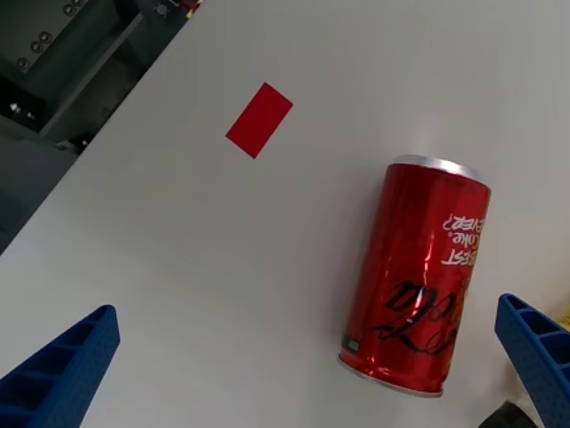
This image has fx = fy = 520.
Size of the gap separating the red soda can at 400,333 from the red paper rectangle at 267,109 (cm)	5.7
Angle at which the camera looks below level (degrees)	78
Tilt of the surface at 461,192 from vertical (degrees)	89
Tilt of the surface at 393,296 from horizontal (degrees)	40
